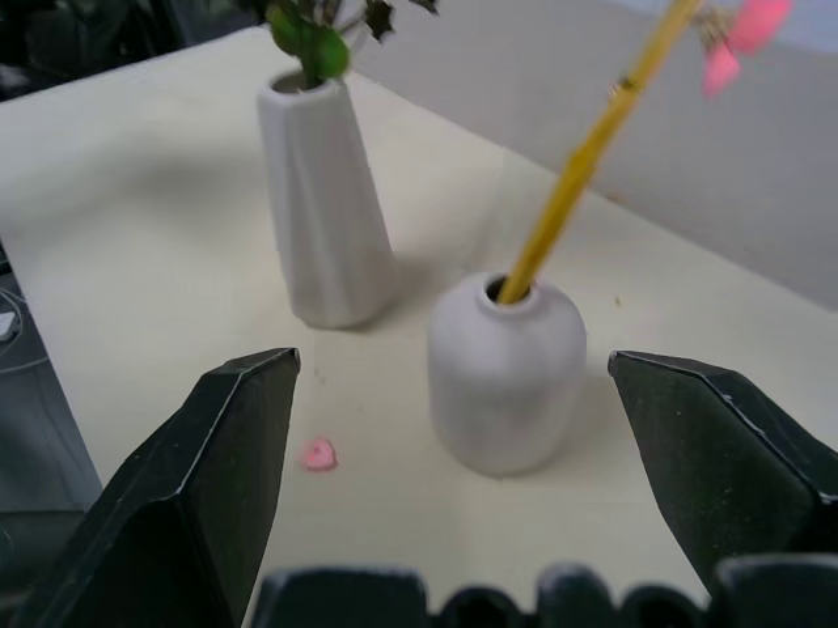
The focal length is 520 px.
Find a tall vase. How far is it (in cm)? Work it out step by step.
Position in the image: (335, 254)
Opposite edges: (292, 74), (352, 325)
Apparent size = √((352 − 292)² + (325 − 74)²) = 258 px
Real size ≈ 14.2 cm
Distance = focal length × real size ÷ apparent size = 520 × 14.2 ÷ 258 = 28.6 cm
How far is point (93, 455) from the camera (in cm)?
27.3
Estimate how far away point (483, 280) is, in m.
0.22
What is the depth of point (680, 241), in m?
0.38
